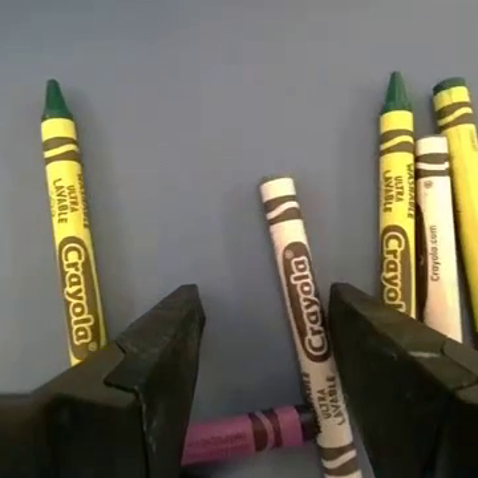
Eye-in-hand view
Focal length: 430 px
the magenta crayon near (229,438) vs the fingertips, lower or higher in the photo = lower
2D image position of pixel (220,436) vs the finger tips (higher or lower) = lower
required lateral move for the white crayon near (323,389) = right
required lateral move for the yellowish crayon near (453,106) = right
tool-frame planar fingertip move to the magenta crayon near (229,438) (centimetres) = 0.9 to the left, 2.2 down
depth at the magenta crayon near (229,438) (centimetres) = 9.8
